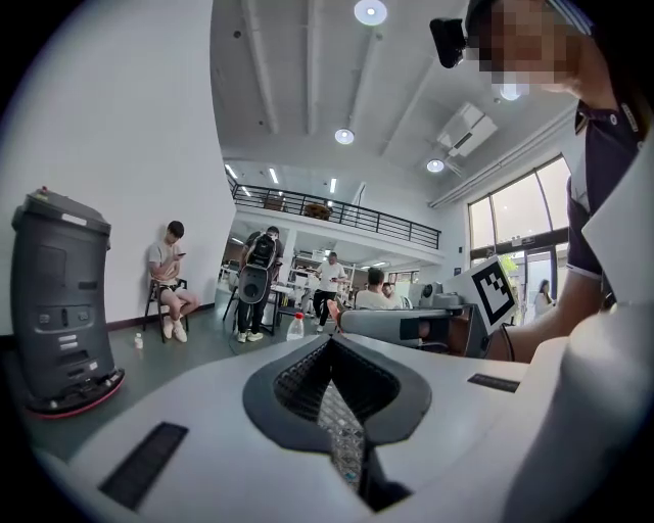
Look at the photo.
What depth does the camera see the surface at 408,255 at? Report lengths in feet. Digits only. 15.5
What depth does the camera see the surface at 455,194 at? Report lengths in feet. Digits only. 13.2
What depth does the camera see the surface at 229,319 at? Report lengths in feet. Digits only. 7.4
What depth does the camera see the surface at 286,149 at? Report lengths in feet. Digits only. 16.2
What depth does the camera see the surface at 314,141 at? Report lengths in feet. Digits only. 16.1
What depth does the camera see the surface at 301,154 at? Report lengths in feet. Digits only. 16.4
depth from camera for the surface at 195,196
Report lengths in feet. Digits only. 5.2
